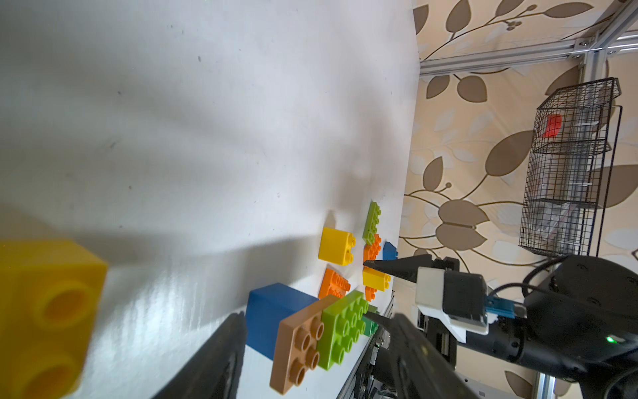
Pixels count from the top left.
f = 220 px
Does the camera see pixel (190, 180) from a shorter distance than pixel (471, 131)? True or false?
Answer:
True.
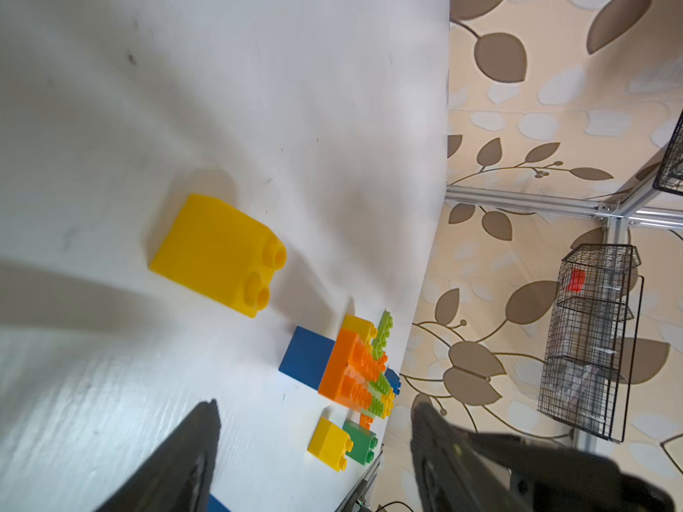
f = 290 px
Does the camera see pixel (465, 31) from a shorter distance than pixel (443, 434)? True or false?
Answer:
False.
